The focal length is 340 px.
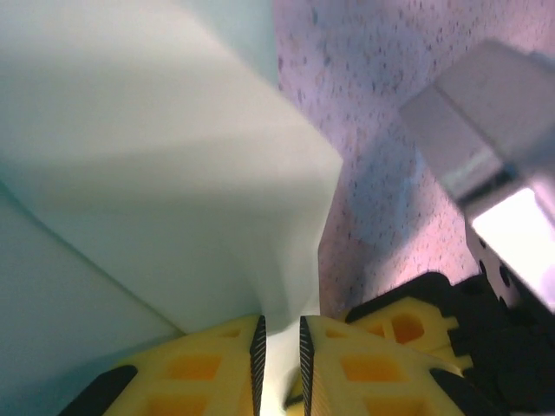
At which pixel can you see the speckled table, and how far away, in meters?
(381,130), 0.123 meters

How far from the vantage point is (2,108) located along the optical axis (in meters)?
0.05

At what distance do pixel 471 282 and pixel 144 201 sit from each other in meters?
0.10

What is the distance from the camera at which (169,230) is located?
71mm

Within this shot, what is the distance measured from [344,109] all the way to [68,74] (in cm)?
7.5

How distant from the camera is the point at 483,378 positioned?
0.08 meters

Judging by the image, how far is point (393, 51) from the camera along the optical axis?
0.12 m

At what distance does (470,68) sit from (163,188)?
0.07m

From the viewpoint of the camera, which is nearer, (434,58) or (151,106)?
(151,106)

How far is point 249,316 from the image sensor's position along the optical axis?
85mm

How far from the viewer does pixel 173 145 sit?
67mm

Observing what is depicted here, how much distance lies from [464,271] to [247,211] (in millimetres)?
242

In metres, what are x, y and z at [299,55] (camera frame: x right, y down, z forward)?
(0.006, -0.039, 0.085)

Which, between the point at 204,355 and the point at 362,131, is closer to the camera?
the point at 204,355

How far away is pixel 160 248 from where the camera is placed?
0.07 metres

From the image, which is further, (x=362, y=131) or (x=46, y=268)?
(x=362, y=131)

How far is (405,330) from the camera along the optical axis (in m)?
0.11

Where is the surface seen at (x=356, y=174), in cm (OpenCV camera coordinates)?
(2.8, -1.2, 11.8)
